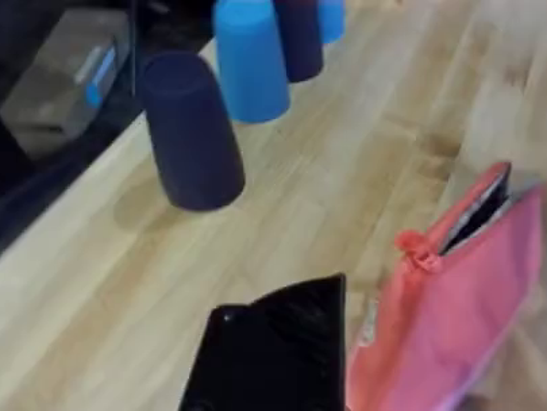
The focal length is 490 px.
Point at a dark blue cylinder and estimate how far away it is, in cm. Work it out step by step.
Position in the image: (196, 153)
Opposite edges: (168, 51), (211, 208)
Span in pixels = sqrt((211 - 168)^2 + (208 - 51)^2) = 163 px
Physical span ≈ 13.1 cm
Depth = focal length * physical span / span in pixels = 490 * 13.1 / 163 = 39.4 cm
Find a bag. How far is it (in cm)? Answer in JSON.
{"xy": [463, 277], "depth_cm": 33.7}
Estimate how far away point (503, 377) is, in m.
0.378
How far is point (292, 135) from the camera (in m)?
0.502
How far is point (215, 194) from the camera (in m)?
0.431
